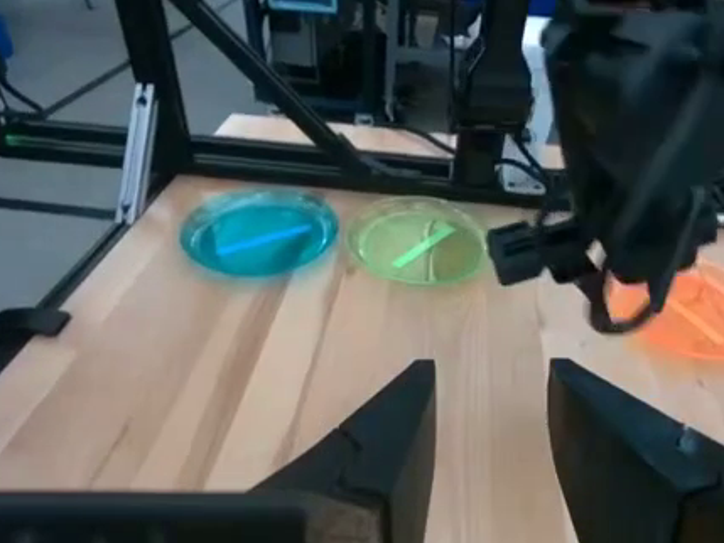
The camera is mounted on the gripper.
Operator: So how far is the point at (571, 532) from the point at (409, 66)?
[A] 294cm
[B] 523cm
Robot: A
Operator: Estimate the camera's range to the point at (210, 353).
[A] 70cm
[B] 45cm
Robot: B
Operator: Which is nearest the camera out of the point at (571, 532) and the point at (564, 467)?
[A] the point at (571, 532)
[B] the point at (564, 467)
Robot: B
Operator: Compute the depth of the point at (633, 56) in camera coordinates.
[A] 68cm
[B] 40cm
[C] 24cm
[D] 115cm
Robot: C
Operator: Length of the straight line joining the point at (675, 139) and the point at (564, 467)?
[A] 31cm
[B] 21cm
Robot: B
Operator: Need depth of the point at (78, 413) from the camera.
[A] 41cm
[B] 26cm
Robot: A
